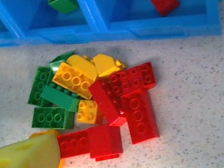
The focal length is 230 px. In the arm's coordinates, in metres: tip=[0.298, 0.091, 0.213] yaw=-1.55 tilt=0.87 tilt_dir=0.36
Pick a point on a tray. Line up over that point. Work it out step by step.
Tray: at (148, 25)
Going straight down, the gripper lands at: (210, 143)
Gap right in the image ≈ -0.052 m
Gap up in the image ≈ 0.138 m
Image right, in the arm's axes = (cos(yaw), sin(yaw)) = (cos(-1.55), sin(-1.55)) = (0.021, -1.000)
Image up, in the arm's axes = (-sin(yaw), cos(yaw)) = (1.000, 0.021)
Move = gap right · image right + gap up · image up = -0.052 · (0.021, -1.000) + 0.138 · (1.000, 0.021) = (0.137, 0.055) m
Goal = tip + move = (0.298, 0.091) + (0.137, 0.055) = (0.435, 0.146) m
Distance to move = √(0.137² + 0.055²) = 0.148 m
Lined up before moving (within 0.02 m)? 0.148 ≥ 0.02, so no
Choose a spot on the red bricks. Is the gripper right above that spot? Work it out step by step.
Red bricks: at (139, 113)
Going straight down, the gripper lands at: (210, 143)
Gap right in the image ≈ -0.080 m
Gap up in the image ≈ 0.037 m
Image right, in the arm's axes = (cos(yaw), sin(yaw)) = (cos(-1.55), sin(-1.55)) = (0.021, -1.000)
Image up, in the arm's axes = (-sin(yaw), cos(yaw)) = (1.000, 0.021)
Move = gap right · image right + gap up · image up = -0.080 · (0.021, -1.000) + 0.037 · (1.000, 0.021) = (0.035, 0.081) m
Goal = tip + move = (0.298, 0.091) + (0.035, 0.081) = (0.333, 0.172) m
Distance to move = √(0.035² + 0.081²) = 0.088 m
Lined up (within 0.02 m)? 0.088 ≥ 0.02, so no
